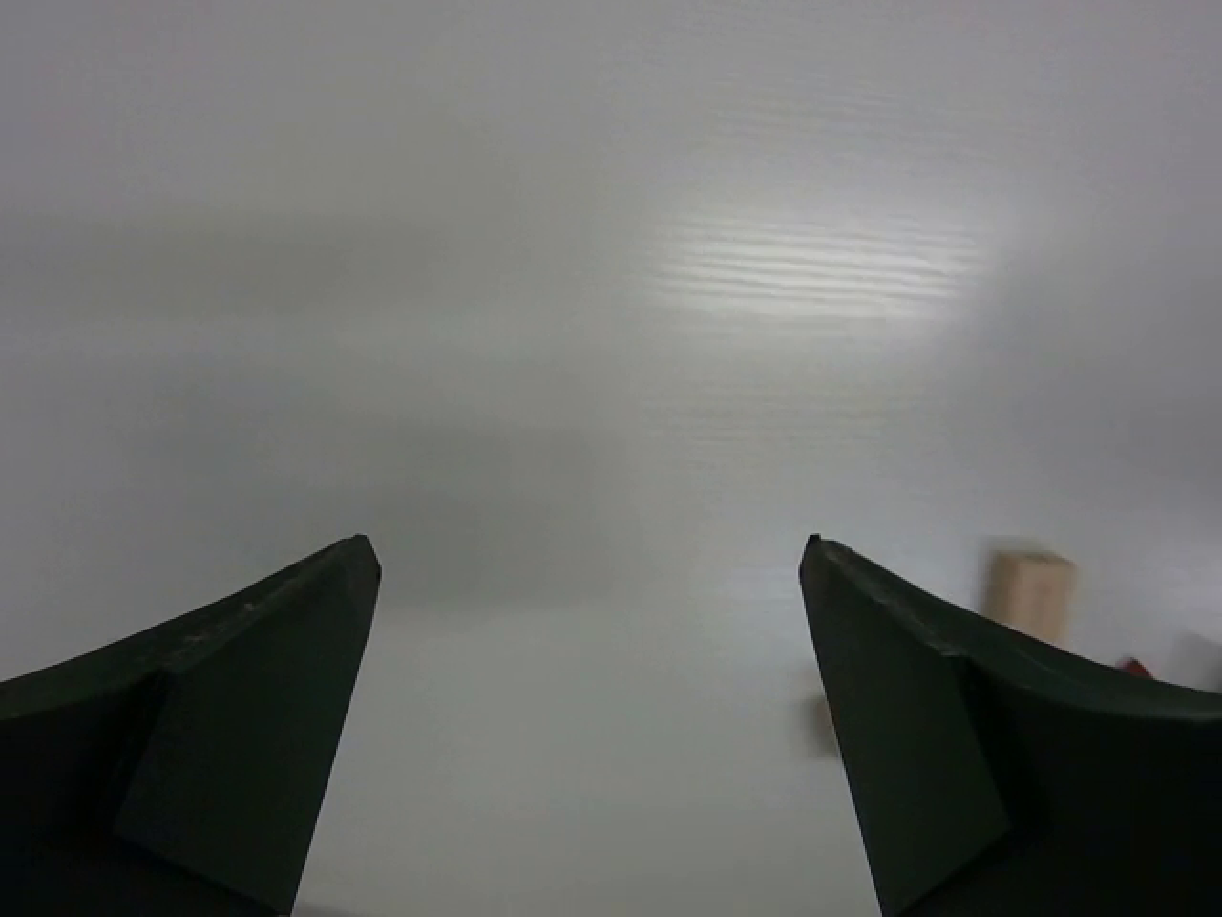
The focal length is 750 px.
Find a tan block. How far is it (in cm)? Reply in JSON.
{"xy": [1032, 591], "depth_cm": 29.5}
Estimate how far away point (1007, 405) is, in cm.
28.3
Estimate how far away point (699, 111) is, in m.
0.253
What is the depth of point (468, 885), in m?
0.313
